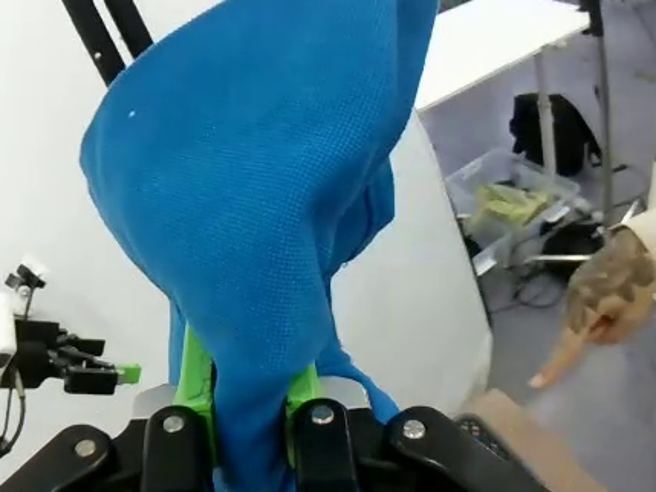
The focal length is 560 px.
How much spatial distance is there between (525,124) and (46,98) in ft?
7.253

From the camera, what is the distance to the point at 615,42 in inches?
148.23

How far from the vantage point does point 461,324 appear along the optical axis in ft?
5.413

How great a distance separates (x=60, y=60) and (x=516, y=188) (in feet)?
7.092

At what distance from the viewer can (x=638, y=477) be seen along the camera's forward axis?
4.509ft

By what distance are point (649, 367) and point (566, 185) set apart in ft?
2.989

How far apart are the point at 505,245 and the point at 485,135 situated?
3.715 feet

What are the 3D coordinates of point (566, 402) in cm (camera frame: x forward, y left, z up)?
(168.1, -79.6, -51.8)

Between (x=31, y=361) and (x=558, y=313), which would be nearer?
(x=31, y=361)

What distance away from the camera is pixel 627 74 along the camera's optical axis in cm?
330.6

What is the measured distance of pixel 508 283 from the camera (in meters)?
2.149

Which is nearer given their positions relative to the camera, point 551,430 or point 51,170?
point 51,170

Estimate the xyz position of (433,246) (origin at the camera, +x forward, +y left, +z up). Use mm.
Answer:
(1505, -290, -3)

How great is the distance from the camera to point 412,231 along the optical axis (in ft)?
4.653

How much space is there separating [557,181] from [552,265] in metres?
0.397

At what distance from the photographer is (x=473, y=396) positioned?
1.770 m

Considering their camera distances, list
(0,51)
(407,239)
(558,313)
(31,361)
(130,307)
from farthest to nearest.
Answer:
(558,313), (407,239), (130,307), (0,51), (31,361)

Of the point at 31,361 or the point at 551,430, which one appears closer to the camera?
the point at 31,361

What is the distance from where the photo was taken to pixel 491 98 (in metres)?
3.432

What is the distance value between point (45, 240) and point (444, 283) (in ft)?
3.632

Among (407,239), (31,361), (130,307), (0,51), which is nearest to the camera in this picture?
(31,361)

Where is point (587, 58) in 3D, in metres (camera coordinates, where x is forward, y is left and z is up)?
(3.608, -1.930, 1.333)

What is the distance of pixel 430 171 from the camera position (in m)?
1.470
